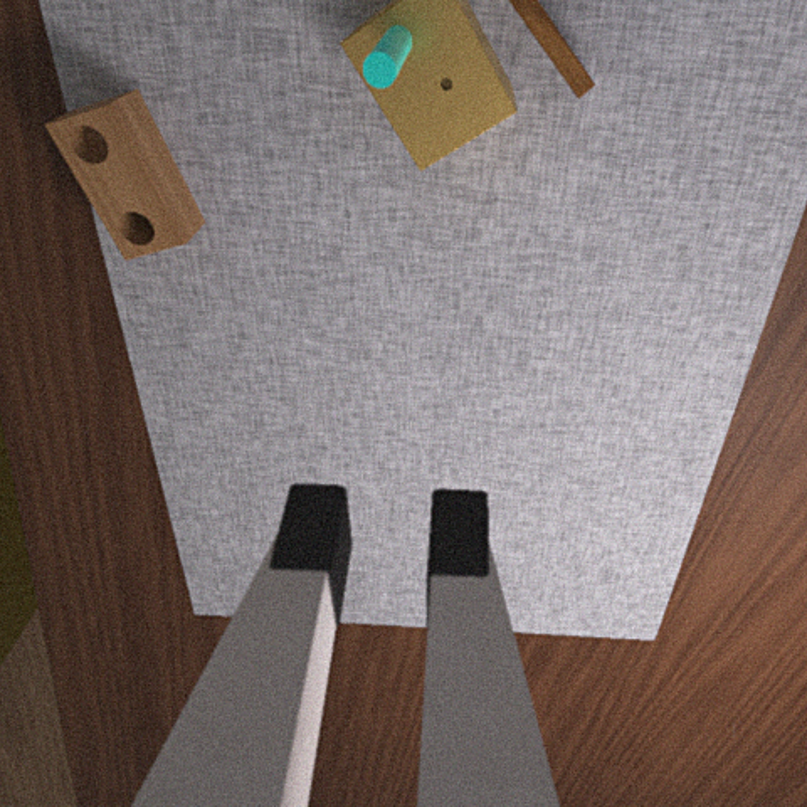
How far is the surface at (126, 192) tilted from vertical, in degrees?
approximately 90°
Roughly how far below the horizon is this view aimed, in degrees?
approximately 54°
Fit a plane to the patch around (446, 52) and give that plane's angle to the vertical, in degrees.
approximately 90°
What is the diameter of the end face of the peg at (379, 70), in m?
approximately 0.01 m
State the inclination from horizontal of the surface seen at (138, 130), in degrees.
approximately 90°
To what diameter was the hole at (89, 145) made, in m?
approximately 0.02 m
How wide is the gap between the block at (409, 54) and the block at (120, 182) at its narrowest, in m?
approximately 0.12 m
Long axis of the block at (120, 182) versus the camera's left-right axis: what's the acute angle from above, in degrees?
approximately 71°
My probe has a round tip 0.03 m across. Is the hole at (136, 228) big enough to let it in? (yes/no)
no
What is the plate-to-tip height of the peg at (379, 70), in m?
approximately 0.07 m
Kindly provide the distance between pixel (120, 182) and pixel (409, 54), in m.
approximately 0.17 m
